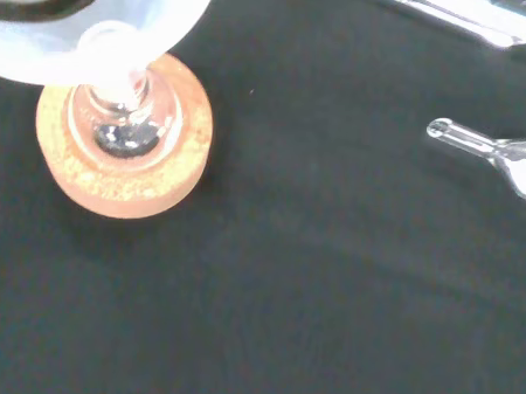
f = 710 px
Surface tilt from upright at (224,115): 90 degrees
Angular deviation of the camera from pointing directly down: 20 degrees
